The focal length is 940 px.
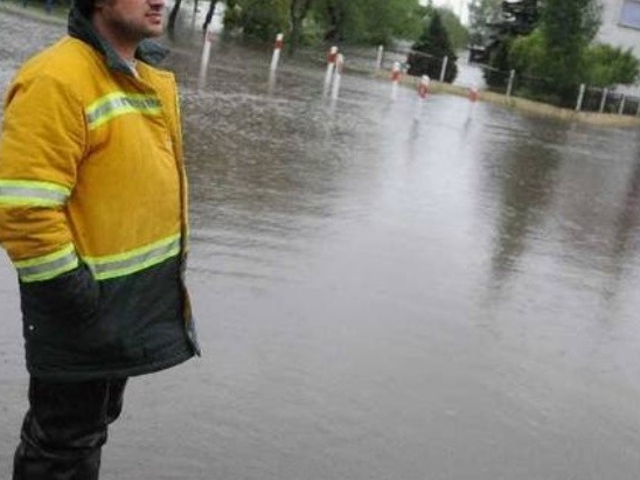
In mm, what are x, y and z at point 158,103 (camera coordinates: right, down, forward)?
(-471, -399, 2798)

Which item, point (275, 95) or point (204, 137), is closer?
point (204, 137)

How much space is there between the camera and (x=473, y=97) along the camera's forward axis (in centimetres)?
2483

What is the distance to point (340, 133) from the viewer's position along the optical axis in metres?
14.9

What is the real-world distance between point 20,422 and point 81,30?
1.96 m

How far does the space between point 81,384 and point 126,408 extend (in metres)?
1.46

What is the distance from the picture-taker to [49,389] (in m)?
2.75

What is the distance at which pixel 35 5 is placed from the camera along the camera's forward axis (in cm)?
3488

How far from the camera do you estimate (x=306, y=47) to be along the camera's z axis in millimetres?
48202

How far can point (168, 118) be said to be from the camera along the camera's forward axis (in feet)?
9.38

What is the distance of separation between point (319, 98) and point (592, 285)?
1403cm

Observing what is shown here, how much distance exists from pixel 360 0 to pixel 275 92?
35.0 metres

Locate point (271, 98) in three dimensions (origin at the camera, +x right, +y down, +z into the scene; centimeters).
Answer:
(-96, -281, 1894)

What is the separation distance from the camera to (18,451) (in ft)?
9.44

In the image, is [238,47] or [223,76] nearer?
[223,76]

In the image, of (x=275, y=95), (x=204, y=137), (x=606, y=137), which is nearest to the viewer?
(x=204, y=137)

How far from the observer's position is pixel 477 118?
23.6 m

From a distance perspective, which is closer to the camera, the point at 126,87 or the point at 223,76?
the point at 126,87

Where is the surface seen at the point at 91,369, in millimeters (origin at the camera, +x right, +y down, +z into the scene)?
(-644, 367, 2713)

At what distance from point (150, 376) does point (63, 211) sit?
2.13 meters

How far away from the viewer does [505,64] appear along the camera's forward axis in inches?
1570

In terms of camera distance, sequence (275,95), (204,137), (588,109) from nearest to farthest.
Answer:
(204,137), (275,95), (588,109)

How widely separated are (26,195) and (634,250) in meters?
8.06
